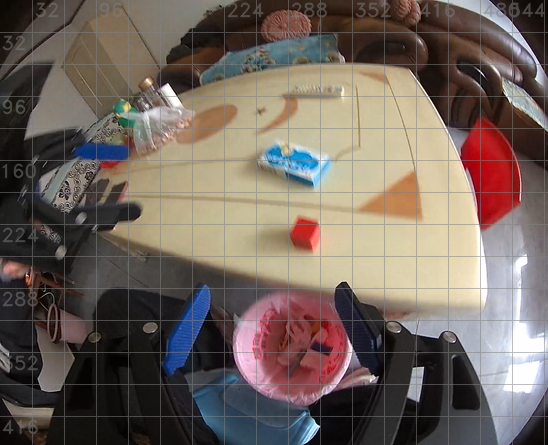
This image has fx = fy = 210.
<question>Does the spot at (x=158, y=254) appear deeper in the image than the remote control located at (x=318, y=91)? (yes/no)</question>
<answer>No.</answer>
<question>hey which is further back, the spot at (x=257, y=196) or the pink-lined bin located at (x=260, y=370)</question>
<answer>The pink-lined bin located at (x=260, y=370) is more distant.</answer>
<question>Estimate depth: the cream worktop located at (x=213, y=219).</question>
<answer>That's 34.7 cm.</answer>
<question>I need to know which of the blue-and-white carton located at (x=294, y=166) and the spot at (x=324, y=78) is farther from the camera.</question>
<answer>The spot at (x=324, y=78) is deeper.</answer>
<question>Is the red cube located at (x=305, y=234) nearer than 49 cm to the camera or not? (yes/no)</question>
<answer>Yes.</answer>
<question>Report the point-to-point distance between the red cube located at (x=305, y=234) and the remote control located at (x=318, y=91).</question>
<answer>It comes to 41.6 cm.</answer>
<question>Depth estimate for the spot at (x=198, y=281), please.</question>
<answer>I'd say 84.5 cm.</answer>
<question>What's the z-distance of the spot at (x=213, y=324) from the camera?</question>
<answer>I'd estimate 58.2 cm.</answer>
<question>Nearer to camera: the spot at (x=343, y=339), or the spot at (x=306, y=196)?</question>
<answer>That's the spot at (x=306, y=196).</answer>
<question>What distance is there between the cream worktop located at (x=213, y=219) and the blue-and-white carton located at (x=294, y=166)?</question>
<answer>Around 16.2 cm, point to point.</answer>
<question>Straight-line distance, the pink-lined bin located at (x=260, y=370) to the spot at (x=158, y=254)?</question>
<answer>Best guess: 35.6 cm.</answer>
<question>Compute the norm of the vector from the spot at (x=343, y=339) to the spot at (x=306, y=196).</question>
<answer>I'd say 31.4 cm.</answer>
